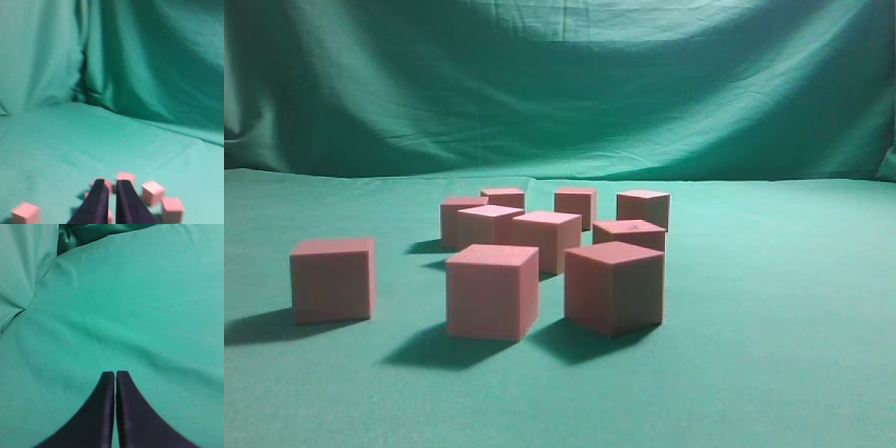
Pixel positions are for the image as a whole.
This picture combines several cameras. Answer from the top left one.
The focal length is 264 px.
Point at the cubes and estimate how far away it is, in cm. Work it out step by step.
Pixel: (153, 191)
Opposite edges: (153, 181), (153, 205)
Size in pixels = 205 - 181 = 24 px
Physical size ≈ 4.5 cm
Distance = focal length · physical size / size in pixels = 264 · 4.5 / 24 = 49.5 cm
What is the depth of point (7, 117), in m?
0.930
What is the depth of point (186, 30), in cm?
77.6
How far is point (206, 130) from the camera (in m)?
0.803
